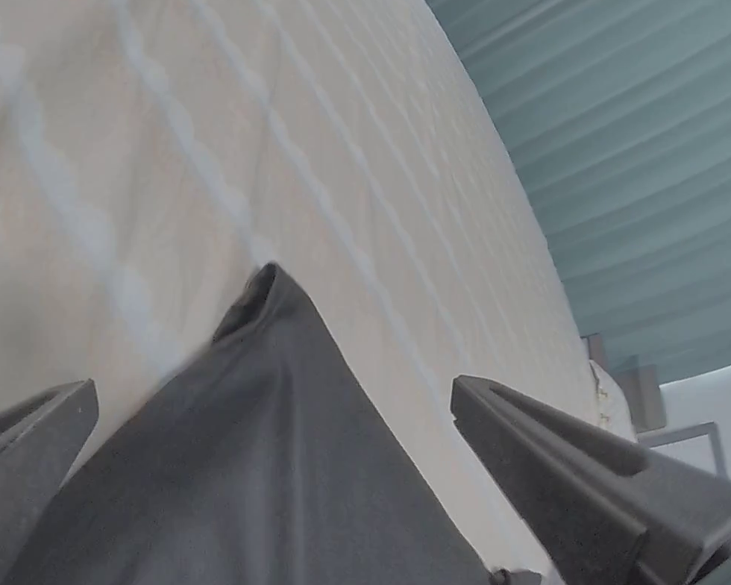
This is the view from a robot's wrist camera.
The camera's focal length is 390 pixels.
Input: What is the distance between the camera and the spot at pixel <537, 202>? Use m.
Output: Roughly 1.429 metres.
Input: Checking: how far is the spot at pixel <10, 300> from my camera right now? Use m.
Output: About 0.093 metres from the camera.
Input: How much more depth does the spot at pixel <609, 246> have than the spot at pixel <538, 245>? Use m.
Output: 0.404 metres farther.
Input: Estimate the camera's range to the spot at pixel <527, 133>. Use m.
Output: 1.300 metres from the camera.
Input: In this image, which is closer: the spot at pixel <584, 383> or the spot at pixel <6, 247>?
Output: The spot at pixel <6, 247> is in front.
